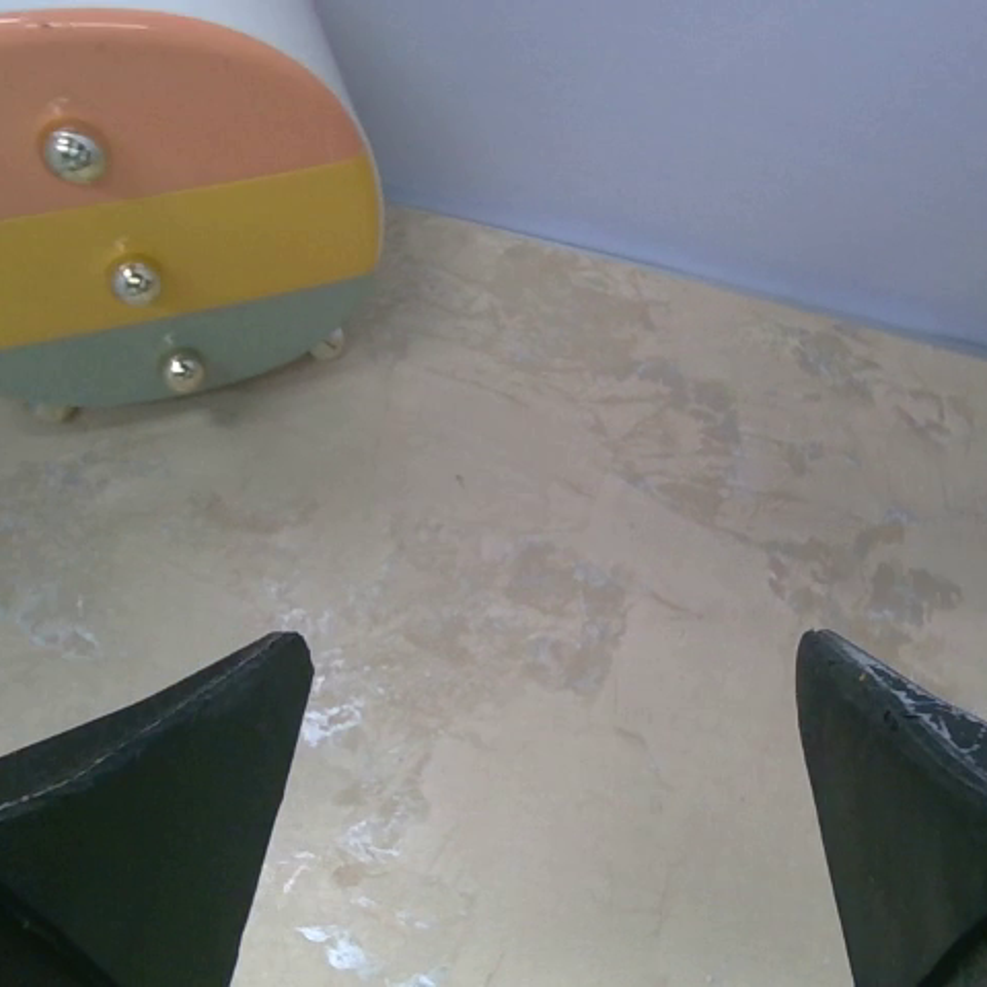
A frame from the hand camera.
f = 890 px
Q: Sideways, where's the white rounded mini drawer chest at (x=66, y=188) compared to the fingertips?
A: Should be 8.0 inches left.
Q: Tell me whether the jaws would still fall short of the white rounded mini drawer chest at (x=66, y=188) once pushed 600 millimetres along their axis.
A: no
